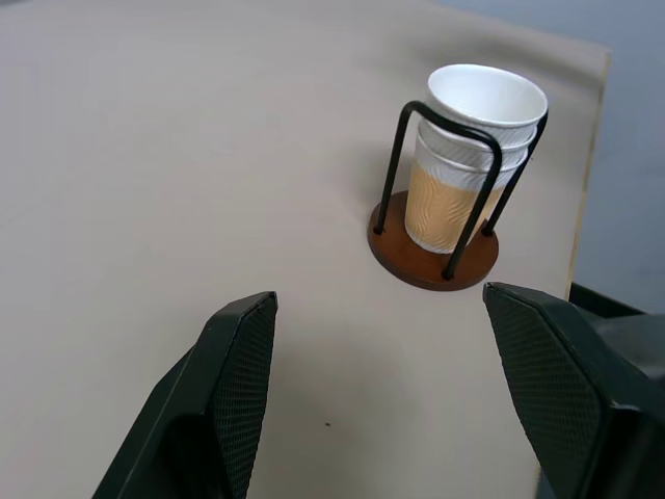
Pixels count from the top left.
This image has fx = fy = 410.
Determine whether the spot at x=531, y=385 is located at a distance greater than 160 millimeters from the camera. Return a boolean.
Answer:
False
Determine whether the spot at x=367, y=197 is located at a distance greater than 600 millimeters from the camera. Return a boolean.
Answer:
False
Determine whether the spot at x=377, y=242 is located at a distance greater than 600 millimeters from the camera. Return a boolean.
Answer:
False
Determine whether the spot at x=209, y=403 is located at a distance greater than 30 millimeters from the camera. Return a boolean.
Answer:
True
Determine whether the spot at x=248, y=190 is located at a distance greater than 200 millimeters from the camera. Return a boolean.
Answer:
True
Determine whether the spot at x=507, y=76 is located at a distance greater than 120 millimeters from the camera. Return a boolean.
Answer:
True
